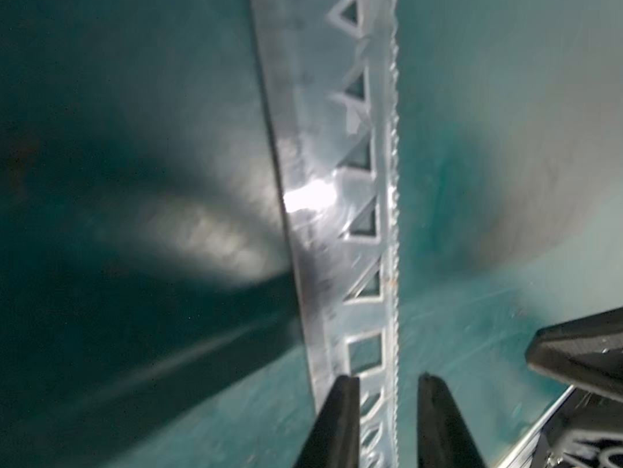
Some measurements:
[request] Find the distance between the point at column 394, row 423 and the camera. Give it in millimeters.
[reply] around 158 millimeters
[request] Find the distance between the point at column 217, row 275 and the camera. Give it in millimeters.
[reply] around 87 millimeters
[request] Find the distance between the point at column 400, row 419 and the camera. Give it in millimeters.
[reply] around 160 millimeters
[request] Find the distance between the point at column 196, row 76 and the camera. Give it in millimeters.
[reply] around 68 millimeters
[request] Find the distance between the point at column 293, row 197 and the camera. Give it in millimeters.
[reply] around 87 millimeters
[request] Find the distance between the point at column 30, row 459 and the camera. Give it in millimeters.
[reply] around 85 millimeters
